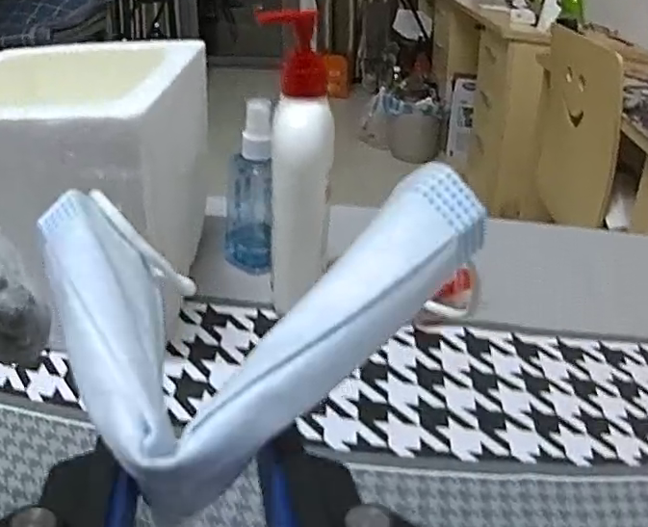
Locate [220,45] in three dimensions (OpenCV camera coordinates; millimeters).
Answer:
(-668, -1488, 3802)

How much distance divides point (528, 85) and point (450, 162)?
0.893 metres

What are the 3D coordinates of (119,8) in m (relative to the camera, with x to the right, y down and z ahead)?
(-1.258, -1.666, 3.402)

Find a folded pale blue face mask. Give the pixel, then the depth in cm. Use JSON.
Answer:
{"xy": [309, 355], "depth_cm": 10.0}

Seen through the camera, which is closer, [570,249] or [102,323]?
[102,323]

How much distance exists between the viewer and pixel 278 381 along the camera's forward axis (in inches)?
3.87

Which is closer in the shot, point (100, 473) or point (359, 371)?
point (100, 473)

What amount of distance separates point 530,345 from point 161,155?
27.0 centimetres

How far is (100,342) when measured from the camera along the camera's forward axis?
10.1 centimetres

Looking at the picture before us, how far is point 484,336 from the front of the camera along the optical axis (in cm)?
39.4

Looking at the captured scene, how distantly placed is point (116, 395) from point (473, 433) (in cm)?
26.7

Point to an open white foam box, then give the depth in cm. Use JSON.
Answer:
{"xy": [63, 152], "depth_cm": 27.3}

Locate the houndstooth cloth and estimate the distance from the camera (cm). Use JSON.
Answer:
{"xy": [534, 403], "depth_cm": 34.2}

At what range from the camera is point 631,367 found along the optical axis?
0.374m

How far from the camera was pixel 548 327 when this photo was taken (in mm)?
407

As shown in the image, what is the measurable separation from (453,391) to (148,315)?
0.886 ft

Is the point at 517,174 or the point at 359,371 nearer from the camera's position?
the point at 359,371

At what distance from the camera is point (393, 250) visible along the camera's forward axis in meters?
0.109

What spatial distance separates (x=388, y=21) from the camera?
310.8cm

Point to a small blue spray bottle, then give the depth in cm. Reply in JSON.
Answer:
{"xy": [252, 210], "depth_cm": 42.1}

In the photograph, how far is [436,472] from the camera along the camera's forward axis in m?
0.296

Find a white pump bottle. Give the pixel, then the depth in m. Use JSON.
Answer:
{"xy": [300, 181], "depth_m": 0.346}
